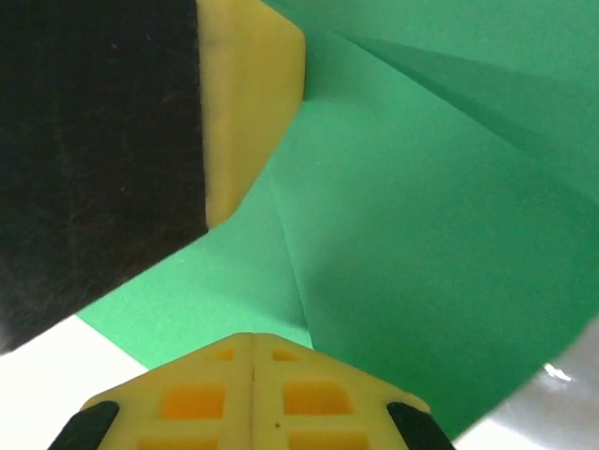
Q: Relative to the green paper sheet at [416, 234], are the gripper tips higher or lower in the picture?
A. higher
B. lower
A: B
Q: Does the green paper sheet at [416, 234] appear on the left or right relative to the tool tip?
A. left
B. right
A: B
